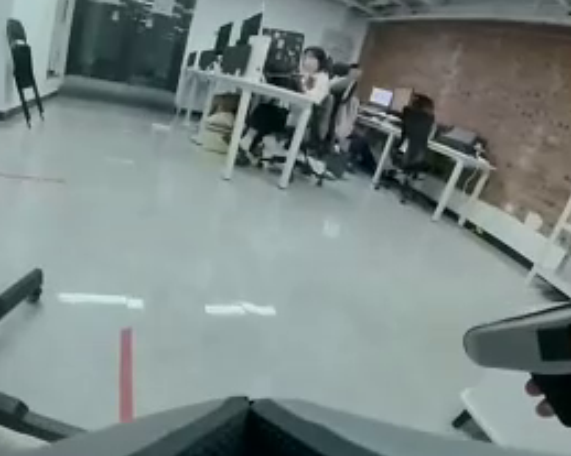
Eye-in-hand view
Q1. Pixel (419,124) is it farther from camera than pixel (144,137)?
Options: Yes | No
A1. Yes

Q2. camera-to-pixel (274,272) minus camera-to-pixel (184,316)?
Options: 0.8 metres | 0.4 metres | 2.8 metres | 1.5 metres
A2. 0.4 metres

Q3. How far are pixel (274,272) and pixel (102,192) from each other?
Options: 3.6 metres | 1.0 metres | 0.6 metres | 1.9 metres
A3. 1.0 metres

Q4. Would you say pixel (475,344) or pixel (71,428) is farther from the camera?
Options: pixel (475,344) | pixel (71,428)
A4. pixel (71,428)

